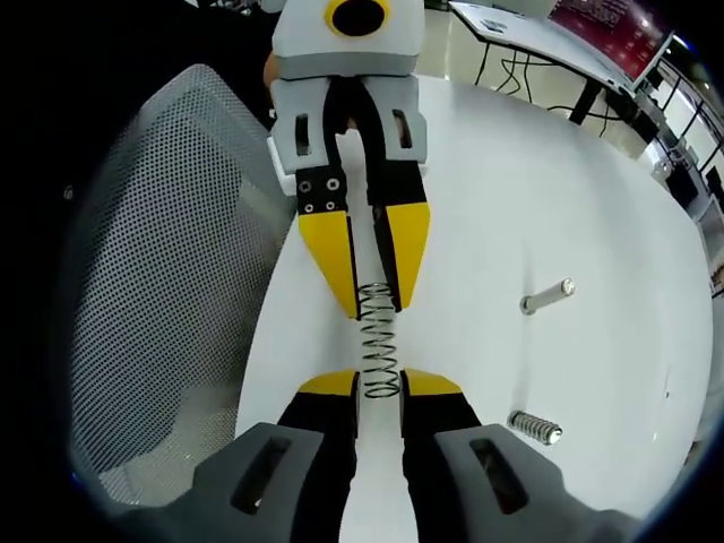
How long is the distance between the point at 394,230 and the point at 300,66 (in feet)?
0.323

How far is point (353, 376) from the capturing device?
102 millimetres

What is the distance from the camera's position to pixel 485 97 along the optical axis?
0.284 meters

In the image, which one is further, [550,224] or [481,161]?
[481,161]

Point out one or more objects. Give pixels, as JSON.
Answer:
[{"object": "grey mesh chair", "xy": [158, 283]}]

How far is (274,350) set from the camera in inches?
6.73

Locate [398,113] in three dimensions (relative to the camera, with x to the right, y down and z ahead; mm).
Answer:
(15, -81, 109)

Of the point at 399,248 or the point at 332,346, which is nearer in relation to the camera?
the point at 399,248

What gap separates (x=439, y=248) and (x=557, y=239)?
13.5cm

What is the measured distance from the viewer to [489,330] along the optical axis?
0.166 metres

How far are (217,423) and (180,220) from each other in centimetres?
20.4

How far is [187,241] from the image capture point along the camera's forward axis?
0.151 meters

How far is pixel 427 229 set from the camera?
0.345 feet

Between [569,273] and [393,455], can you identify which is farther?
[569,273]

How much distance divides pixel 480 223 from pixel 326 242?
0.159 meters

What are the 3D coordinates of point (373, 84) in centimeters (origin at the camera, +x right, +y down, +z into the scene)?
(0.1, -10.0, 10.4)

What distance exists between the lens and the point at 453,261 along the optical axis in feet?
0.620

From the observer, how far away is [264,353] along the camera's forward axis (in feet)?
0.558
